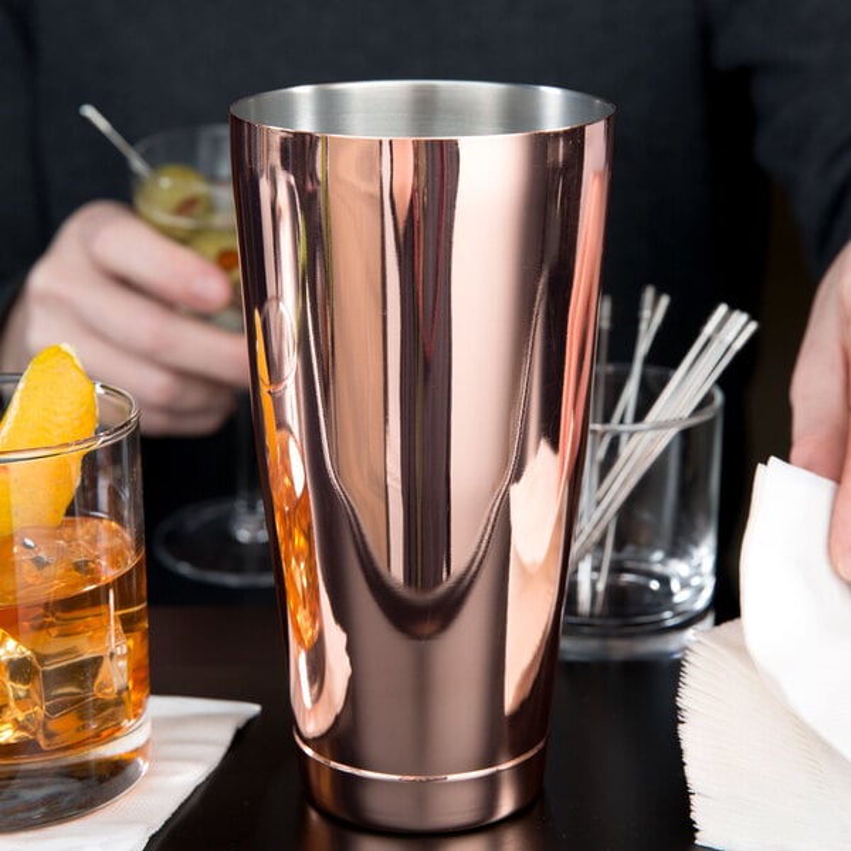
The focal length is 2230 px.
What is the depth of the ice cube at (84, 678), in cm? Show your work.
Endpoints: (144, 635), (44, 750)
Physical span ≈ 3.9 cm
Span in pixels = √((144 − 44)² + (750 − 635)²) = 152 px
Depth = focal length × physical span / span in pixels = 2230 × 3.9 / 152 = 57.2 cm
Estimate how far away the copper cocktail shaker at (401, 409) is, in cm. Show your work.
Endpoints: (419, 79), (419, 833)
Physical span ≈ 18.6 cm
Span in pixels = 833 − 79 = 754 px
Depth = focal length × physical span / span in pixels = 2230 × 18.6 / 754 = 55.0 cm
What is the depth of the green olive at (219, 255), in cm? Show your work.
Endpoints: (189, 239), (239, 280)
Physical span ≈ 2.8 cm
Span in pixels = √((239 − 189)² + (280 − 239)²) = 65 px
Depth = focal length × physical span / span in pixels = 2230 × 2.8 / 65 = 96.1 cm
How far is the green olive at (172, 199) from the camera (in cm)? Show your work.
Endpoints: (176, 164), (177, 240)
Physical span ≈ 3.4 cm
Span in pixels = √((177 − 176)² + (240 − 164)²) = 76 px
Depth = focal length × physical span / span in pixels = 2230 × 3.4 / 76 = 99.8 cm
